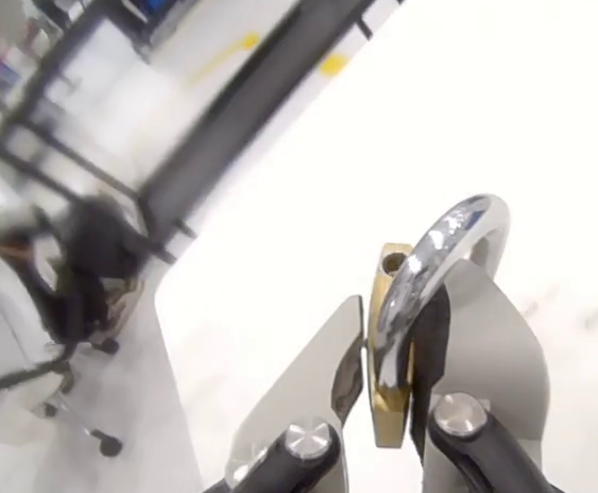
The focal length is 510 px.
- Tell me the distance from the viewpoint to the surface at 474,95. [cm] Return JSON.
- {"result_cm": 32.9}
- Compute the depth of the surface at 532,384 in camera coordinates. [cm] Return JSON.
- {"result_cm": 9.3}
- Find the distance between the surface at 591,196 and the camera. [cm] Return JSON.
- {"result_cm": 21.8}
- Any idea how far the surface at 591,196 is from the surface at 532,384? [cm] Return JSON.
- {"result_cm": 16.2}
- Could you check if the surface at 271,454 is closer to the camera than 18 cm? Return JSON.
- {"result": true}
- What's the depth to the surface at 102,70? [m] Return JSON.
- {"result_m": 4.088}
